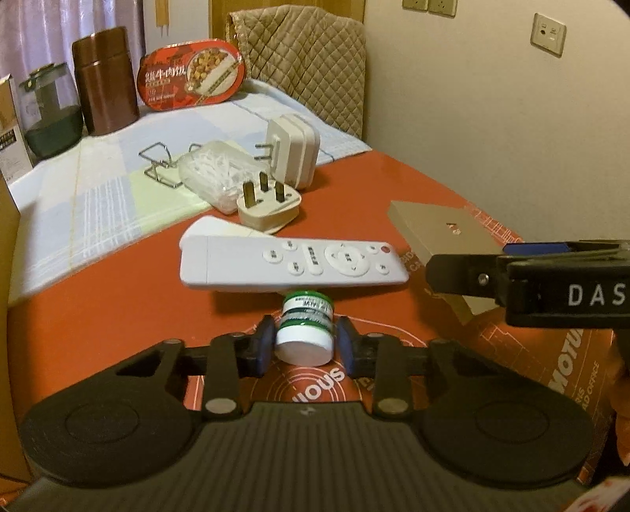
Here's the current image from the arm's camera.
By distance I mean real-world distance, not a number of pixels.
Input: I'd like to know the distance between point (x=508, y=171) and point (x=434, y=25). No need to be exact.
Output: I get 45 cm.
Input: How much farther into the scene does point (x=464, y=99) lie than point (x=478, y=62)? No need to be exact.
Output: 9 cm behind.
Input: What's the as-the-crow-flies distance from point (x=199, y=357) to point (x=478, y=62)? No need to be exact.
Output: Estimated: 83 cm.
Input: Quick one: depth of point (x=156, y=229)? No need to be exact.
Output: 24 cm from the camera.
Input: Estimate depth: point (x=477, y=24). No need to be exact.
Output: About 48 cm from the camera.
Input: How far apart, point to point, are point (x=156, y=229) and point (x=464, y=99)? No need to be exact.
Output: It's about 78 cm.
